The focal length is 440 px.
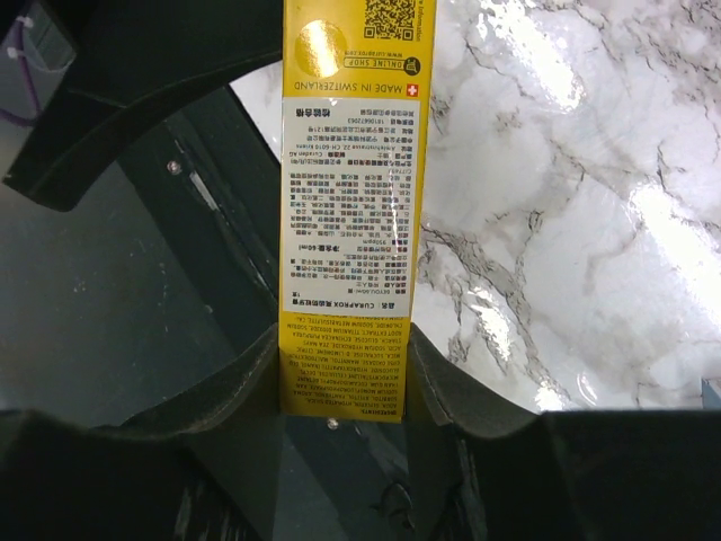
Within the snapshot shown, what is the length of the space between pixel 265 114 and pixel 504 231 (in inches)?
7.44

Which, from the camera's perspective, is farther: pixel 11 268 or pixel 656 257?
pixel 11 268

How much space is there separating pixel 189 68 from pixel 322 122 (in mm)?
57

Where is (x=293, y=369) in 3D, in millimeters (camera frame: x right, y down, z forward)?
(-19, 26, 120)

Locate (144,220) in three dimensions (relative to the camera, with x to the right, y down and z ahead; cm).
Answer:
(-18.9, -4.5, 38.0)

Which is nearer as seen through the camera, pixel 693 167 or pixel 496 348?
pixel 693 167

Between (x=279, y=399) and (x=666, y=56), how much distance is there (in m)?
0.260

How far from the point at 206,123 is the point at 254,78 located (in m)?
0.053

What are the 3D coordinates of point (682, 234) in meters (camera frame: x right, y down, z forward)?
(0.176, -0.021, 0.242)

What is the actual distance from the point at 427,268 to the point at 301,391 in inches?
7.48

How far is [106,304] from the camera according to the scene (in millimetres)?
416

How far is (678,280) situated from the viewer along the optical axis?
0.246 m

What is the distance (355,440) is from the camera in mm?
341

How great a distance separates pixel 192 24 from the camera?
0.134 meters

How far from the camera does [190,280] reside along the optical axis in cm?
37.3

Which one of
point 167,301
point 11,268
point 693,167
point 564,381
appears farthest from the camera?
point 11,268

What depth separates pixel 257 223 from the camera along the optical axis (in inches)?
13.39

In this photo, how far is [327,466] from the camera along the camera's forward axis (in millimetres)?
355

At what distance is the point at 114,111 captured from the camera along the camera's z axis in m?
0.129

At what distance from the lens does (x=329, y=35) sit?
102 millimetres

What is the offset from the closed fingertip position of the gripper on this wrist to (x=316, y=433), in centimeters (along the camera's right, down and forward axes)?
(-3.2, 10.9, 20.5)

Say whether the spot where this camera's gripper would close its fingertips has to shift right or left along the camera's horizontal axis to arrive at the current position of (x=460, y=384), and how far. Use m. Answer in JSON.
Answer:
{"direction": "right", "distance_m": 0.026}

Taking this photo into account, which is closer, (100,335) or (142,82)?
(142,82)

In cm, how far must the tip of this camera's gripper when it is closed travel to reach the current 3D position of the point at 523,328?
17.2

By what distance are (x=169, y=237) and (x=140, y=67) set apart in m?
0.263

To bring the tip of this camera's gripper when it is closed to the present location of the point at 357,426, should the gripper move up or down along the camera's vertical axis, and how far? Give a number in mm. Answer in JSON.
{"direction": "down", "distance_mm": 98}

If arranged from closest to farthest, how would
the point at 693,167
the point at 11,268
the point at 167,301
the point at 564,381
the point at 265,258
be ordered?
the point at 693,167
the point at 564,381
the point at 265,258
the point at 167,301
the point at 11,268
